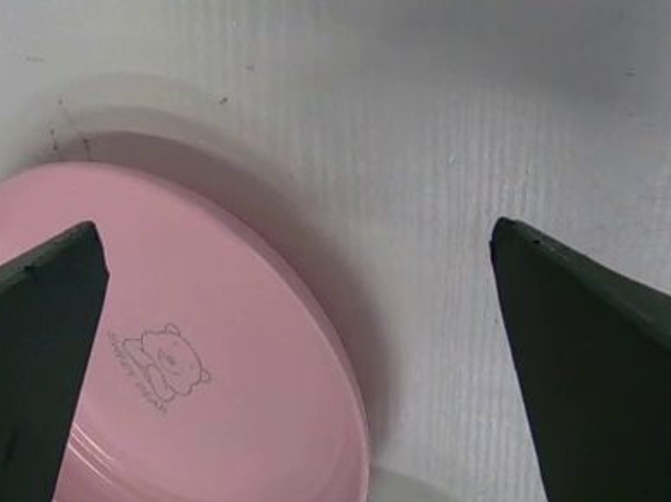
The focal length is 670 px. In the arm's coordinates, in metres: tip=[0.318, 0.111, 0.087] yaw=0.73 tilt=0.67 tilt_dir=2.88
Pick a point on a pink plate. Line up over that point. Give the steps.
Pink plate: pixel (219, 387)
Spot straight below the gripper: (395, 139)
Offset right in the picture ≈ -0.071 m
Offset up in the picture ≈ -0.117 m
Picture right, in the arm's axes = (cos(yaw), sin(yaw)) = (cos(0.73), sin(0.73)) = (0.745, 0.667)
Picture up, in the arm's axes = (-sin(yaw), cos(yaw)) = (-0.667, 0.745)
Move = offset right · picture right + offset up · picture up = -0.071 · (0.745, 0.667) + (-0.117) · (-0.667, 0.745) = (0.025, -0.135) m
Target = tip + move = (0.318, 0.111) + (0.025, -0.135) = (0.343, -0.024) m
Length of the move = √(0.025² + (-0.135)²) = 0.137 m
Lined up before moving (within 0.02 m)? 0.137 ≥ 0.02, so no
